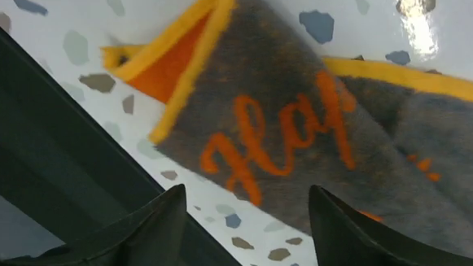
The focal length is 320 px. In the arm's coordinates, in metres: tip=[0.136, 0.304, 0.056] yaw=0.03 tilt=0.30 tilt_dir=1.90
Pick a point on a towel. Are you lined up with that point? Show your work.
Towel: at (269, 119)
Going straight down, the gripper lands at: (253, 152)
Gap right in the picture ≈ 0.009 m
Gap up in the picture ≈ 0.022 m
Picture right, in the arm's axes = (cos(yaw), sin(yaw)) = (cos(0.03), sin(0.03)) = (1.000, 0.030)
Picture up, in the arm's axes = (-sin(yaw), cos(yaw)) = (-0.030, 1.000)
Move = gap right · picture right + gap up · picture up = 0.009 · (1.000, 0.030) + 0.022 · (-0.030, 1.000) = (0.008, 0.022) m
Target = tip + move = (0.136, 0.304) + (0.008, 0.022) = (0.144, 0.326) m
Distance to move = √(0.008² + 0.022²) = 0.023 m
Lined up (within 0.02 m)? 0.023 ≥ 0.02, so no
